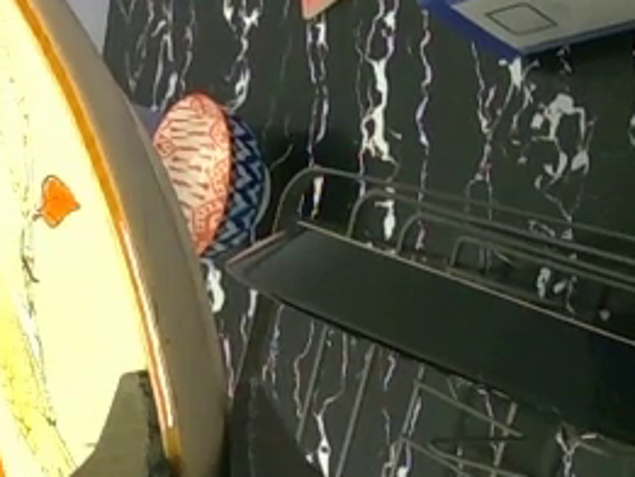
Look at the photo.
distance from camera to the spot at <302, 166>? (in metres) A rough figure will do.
The camera is 0.63 metres from the spot at <302, 166>.

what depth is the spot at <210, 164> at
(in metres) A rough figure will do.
Roughly 0.62 metres.

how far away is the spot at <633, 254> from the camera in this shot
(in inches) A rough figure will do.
The camera is 17 inches from the spot at <633, 254>.

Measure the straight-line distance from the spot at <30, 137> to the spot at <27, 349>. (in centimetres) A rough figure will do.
Roughly 6 centimetres.

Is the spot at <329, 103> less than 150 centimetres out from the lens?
yes

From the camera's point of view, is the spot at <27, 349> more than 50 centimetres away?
no

